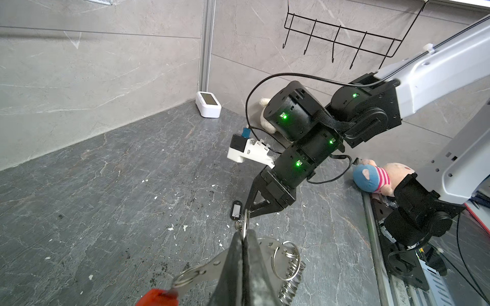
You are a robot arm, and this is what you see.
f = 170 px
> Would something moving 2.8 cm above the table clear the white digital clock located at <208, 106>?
no
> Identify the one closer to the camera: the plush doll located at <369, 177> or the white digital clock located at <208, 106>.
the plush doll
